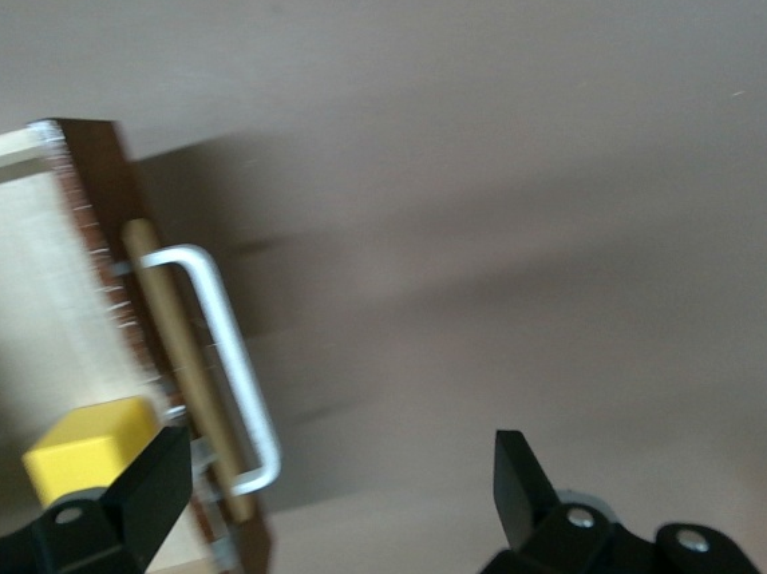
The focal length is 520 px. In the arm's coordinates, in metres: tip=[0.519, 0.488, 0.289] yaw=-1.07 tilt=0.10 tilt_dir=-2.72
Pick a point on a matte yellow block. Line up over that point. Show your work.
Matte yellow block: pixel (98, 439)
Going straight down, the gripper lands at: (368, 251)
Offset right in the picture ~ -0.167 m
Offset up in the picture ~ -0.086 m
Picture right, in the arm's axes = (cos(yaw), sin(yaw)) = (cos(-1.07), sin(-1.07)) = (0.480, -0.877)
Picture up, in the arm's axes = (-sin(yaw), cos(yaw)) = (0.877, 0.480)
Move = offset right * picture right + offset up * picture up = -0.167 * (0.480, -0.877) + (-0.086) * (0.877, 0.480) = (-0.156, 0.105) m
Target = tip + move = (0.519, 0.488) + (-0.156, 0.105) = (0.363, 0.593) m
Distance to move = sqrt((-0.156)**2 + 0.105**2) = 0.188 m
Lined up to begin with (within 0.02 m)? 0.188 >= 0.02, so no
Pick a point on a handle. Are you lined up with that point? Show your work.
Handle: pixel (193, 258)
Going straight down, the gripper lands at: (368, 251)
Offset right in the picture ~ -0.097 m
Offset up in the picture ~ 0.029 m
Picture right, in the arm's axes = (cos(yaw), sin(yaw)) = (cos(-1.07), sin(-1.07)) = (0.480, -0.877)
Picture up, in the arm's axes = (-sin(yaw), cos(yaw)) = (0.877, 0.480)
Move = offset right * picture right + offset up * picture up = -0.097 * (0.480, -0.877) + 0.029 * (0.877, 0.480) = (-0.021, 0.099) m
Target = tip + move = (0.519, 0.488) + (-0.021, 0.099) = (0.498, 0.587) m
Distance to move = sqrt((-0.021)**2 + 0.099**2) = 0.101 m
Lined up (within 0.02 m)? 0.101 >= 0.02, so no
